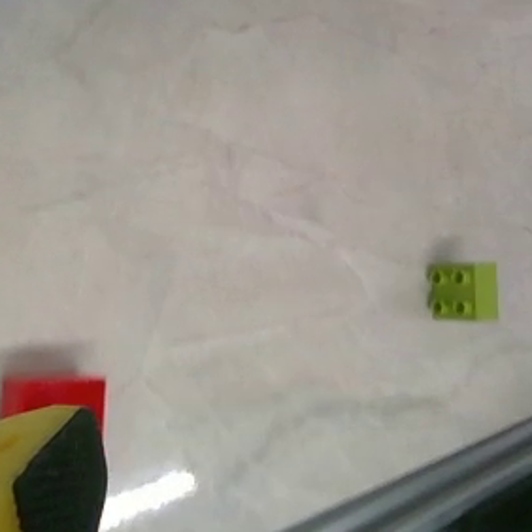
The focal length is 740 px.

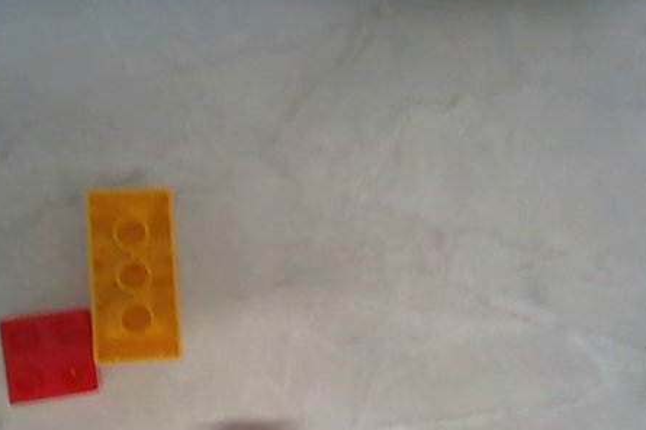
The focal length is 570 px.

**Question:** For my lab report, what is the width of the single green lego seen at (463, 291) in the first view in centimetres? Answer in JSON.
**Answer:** {"result_cm": 3.8}

